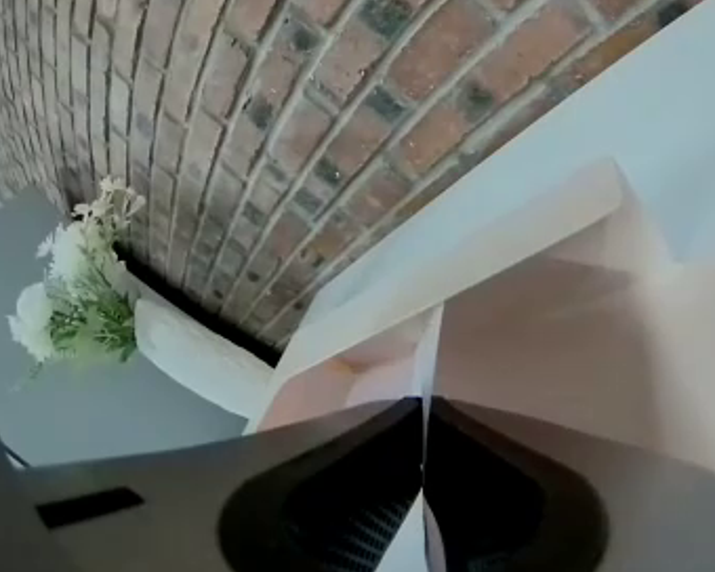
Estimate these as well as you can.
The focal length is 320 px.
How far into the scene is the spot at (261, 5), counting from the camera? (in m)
0.26 metres
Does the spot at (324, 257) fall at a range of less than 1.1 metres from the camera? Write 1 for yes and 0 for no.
1
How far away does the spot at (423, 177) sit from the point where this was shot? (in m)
0.35 metres
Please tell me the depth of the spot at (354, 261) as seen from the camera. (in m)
0.51 metres
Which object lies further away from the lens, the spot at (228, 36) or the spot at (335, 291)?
The spot at (335, 291)
